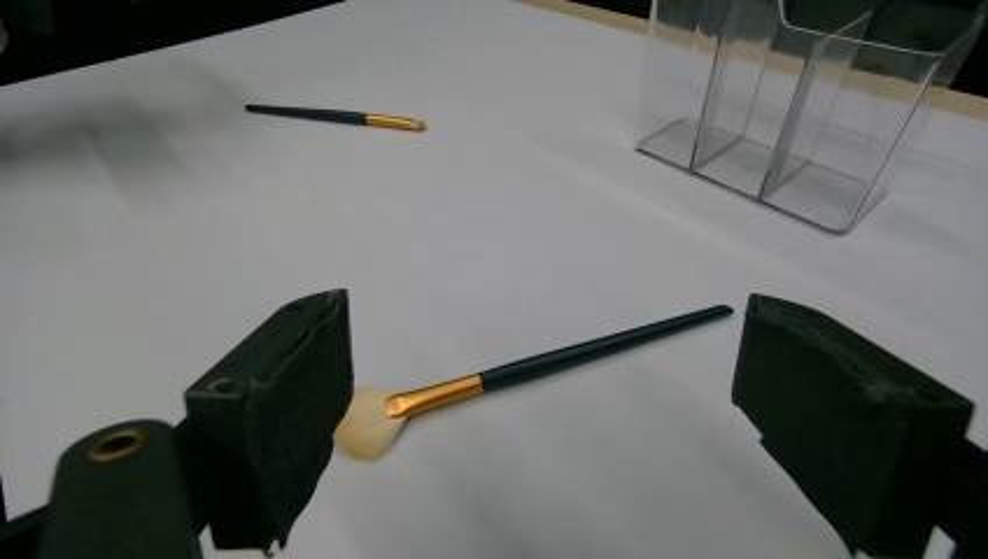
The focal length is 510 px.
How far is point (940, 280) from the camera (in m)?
0.217
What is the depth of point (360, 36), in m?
0.510
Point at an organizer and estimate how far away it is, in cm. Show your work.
Pixel: (786, 85)
Edges: (641, 116), (914, 116)
Apparent size = 914 - 641 = 273 px
Real size: about 12.8 cm
Depth = focal length * real size / apparent size = 510 * 12.8 / 273 = 23.9 cm
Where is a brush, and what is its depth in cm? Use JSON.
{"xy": [378, 413], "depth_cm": 17.9}
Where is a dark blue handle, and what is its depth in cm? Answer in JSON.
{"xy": [546, 364], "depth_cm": 19.3}
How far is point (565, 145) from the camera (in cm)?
32.2
